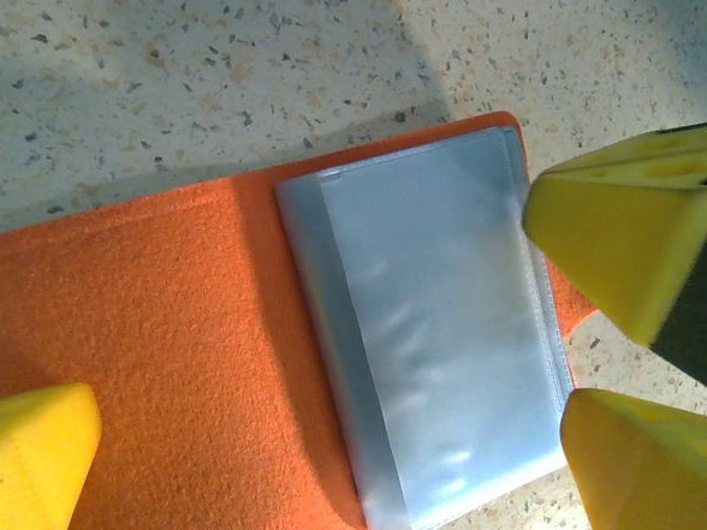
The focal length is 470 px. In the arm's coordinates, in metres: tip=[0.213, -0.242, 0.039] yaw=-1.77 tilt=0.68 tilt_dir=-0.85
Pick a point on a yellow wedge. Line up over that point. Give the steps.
Yellow wedge: at (623, 228)
Spot straight below the gripper: (283, 383)
Offset right in the image: about 0.053 m
Offset up in the image: about 0.037 m
Image right, in the arm's axes = (cos(yaw), sin(yaw)) = (cos(-1.77), sin(-1.77)) = (-0.198, -0.980)
Image up, in the arm's axes = (-sin(yaw), cos(yaw)) = (0.980, -0.198)
Move = offset right * image right + offset up * image up = 0.053 * (-0.198, -0.980) + 0.037 * (0.980, -0.198) = (0.026, -0.059) m
New position = tip + move = (0.213, -0.242) + (0.026, -0.059) = (0.239, -0.301) m
Length of the move = sqrt(0.026^2 + (-0.059)^2) = 0.064 m
Lined up to begin with (within 0.02 m)? 0.064 >= 0.02, so no
